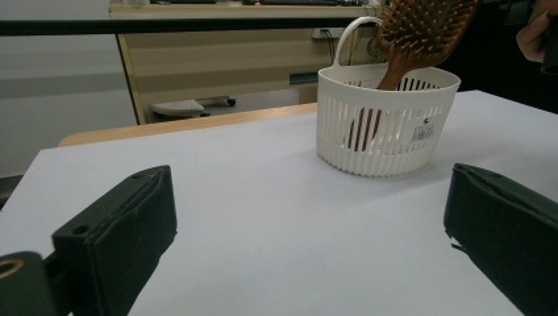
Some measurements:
Not the pixel distance, the real one: how far is the surface at column 450, row 40 from the slotted basket at column 384, row 124? Reply in plain English.

As the crow flies, the surface at column 450, row 40 to the slotted basket at column 384, row 124 is 108 mm.

Distance of the surface at column 83, row 129 from the lens? Reply in plain English.

The camera sees the surface at column 83, row 129 at a depth of 1245 mm.

Measure the surface at column 116, row 299 to the surface at column 74, row 15, straight line. Reply in plain English.

The distance from the surface at column 116, row 299 to the surface at column 74, row 15 is 1350 mm.

